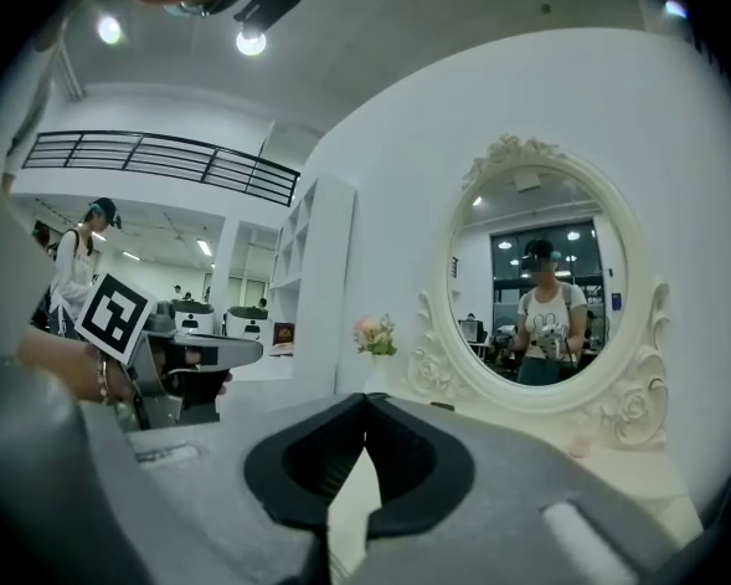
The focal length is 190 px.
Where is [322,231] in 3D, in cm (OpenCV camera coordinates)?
(-23.5, -33.1, 97.8)

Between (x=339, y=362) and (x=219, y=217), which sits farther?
(x=219, y=217)

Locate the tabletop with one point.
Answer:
(542, 431)

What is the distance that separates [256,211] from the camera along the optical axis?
2568mm

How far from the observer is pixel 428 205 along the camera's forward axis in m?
0.66

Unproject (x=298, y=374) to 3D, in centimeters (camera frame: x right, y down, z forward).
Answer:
(-33.2, 40.3, 84.6)

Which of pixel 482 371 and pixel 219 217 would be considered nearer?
pixel 482 371

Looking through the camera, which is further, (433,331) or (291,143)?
(291,143)

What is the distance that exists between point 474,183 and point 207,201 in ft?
10.59

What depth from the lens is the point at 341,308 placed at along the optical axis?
101.8 cm

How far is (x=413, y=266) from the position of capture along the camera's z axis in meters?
0.68

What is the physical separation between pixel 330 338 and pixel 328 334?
25 mm

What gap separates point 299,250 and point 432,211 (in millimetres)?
814

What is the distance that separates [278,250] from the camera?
1.54 metres

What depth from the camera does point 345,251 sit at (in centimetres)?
106.3

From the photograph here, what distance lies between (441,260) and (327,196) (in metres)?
0.79

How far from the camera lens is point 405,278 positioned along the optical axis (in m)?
0.70

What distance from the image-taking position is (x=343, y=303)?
1020 mm
